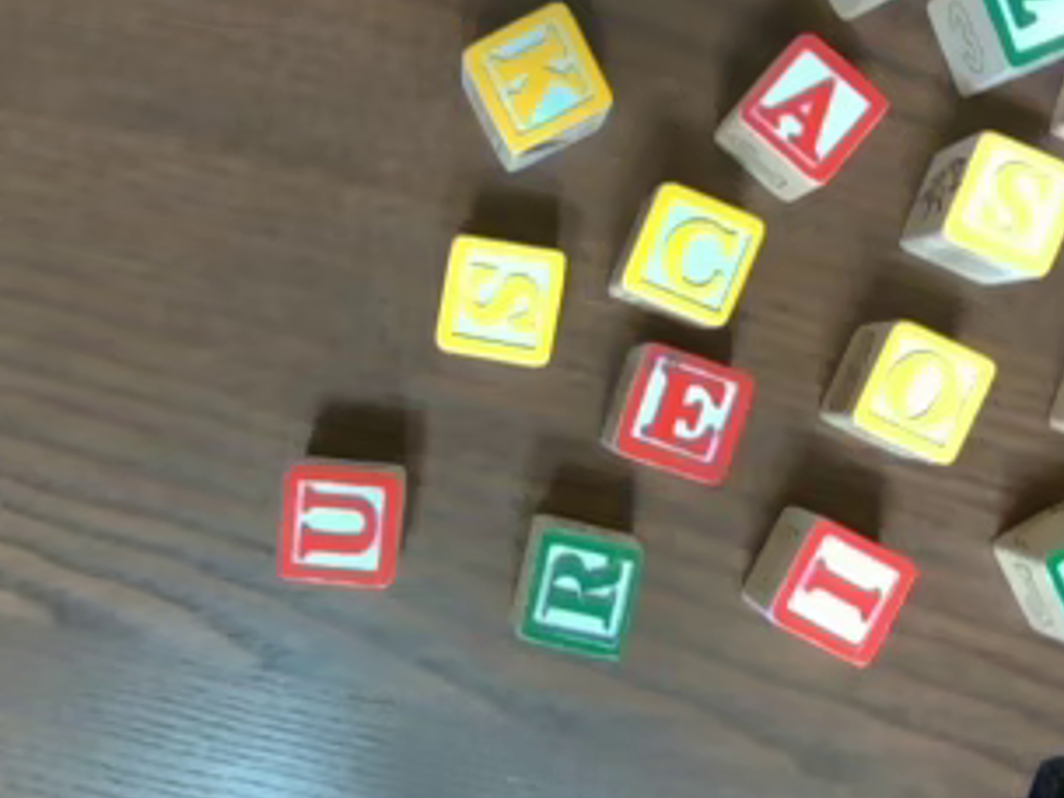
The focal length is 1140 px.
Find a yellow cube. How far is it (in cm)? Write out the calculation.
Location: (687, 260)
Opposite edges: (665, 314), (712, 200)
Apparent size = √((712 - 665)² + (314 - 200)²) = 123 px
Real size ≈ 3.1 cm
Distance = focal length × real size / apparent size = 1140 × 3.1 / 123 = 28.7 cm
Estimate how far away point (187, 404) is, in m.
0.326
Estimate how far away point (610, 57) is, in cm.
32.1
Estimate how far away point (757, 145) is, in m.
0.299
